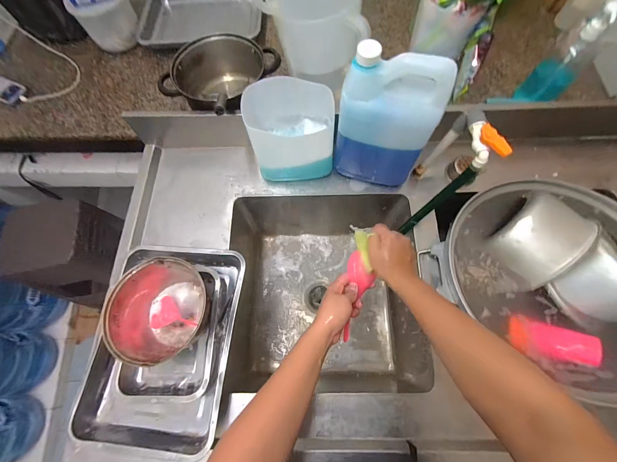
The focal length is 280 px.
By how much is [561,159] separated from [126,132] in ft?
3.835

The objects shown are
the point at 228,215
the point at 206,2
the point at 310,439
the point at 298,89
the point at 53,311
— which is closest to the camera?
the point at 310,439

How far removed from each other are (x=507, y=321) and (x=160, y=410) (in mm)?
730

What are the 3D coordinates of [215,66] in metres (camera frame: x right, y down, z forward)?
(-0.263, -0.466, 0.775)

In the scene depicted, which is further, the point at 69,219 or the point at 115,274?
the point at 69,219

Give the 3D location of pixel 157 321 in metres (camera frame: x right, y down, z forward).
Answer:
(-0.336, 0.203, 0.613)

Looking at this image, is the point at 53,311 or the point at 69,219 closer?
the point at 69,219

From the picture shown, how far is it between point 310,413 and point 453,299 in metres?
0.371

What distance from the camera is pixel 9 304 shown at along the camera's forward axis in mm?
1201

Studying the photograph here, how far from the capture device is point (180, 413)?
549 millimetres

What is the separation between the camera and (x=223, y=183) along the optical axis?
0.743 m

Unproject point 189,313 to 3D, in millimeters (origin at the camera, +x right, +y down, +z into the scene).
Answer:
(-276, 191, 636)

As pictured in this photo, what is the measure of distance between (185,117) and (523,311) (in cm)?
96.5

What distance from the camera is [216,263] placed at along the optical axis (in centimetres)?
65.2

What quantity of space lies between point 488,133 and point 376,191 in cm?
30.0

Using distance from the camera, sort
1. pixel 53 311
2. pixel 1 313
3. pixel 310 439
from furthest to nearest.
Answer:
pixel 53 311
pixel 1 313
pixel 310 439

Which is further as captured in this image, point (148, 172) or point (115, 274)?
point (148, 172)

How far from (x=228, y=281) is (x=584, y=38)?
37.83 inches

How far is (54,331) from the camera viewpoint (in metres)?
1.363

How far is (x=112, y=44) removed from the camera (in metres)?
0.857

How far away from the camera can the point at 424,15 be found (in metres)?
0.640

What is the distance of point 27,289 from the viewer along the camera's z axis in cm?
123.7

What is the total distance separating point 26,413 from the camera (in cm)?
126.2
